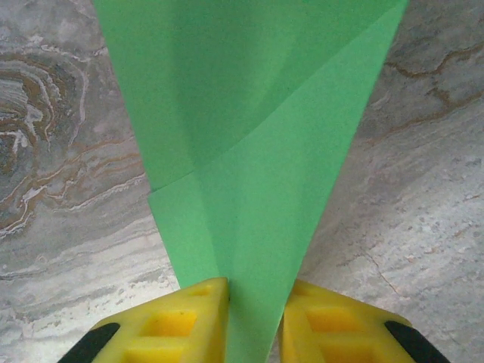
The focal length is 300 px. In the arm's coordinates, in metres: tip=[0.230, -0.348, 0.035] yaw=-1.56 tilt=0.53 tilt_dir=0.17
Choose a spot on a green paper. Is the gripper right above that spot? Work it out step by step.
Green paper: at (246, 94)
Where the gripper would land: (249, 293)
Error right in the image ≈ -0.002 m
Error up in the image ≈ 0.069 m
Image right, in the arm's axes = (cos(yaw), sin(yaw)) = (cos(-1.56), sin(-1.56)) = (0.011, -1.000)
Image up, in the arm's axes = (-sin(yaw), cos(yaw)) = (1.000, 0.011)
Move = error right × image right + error up × image up = -0.002 × (0.011, -1.000) + 0.069 × (1.000, 0.011) = (0.069, 0.003) m
Target = tip + move = (0.230, -0.348) + (0.069, 0.003) = (0.299, -0.345) m
Length of the move = √(0.069² + 0.003²) = 0.069 m
Lined up (within 0.02 m)? 0.069 ≥ 0.02, so no
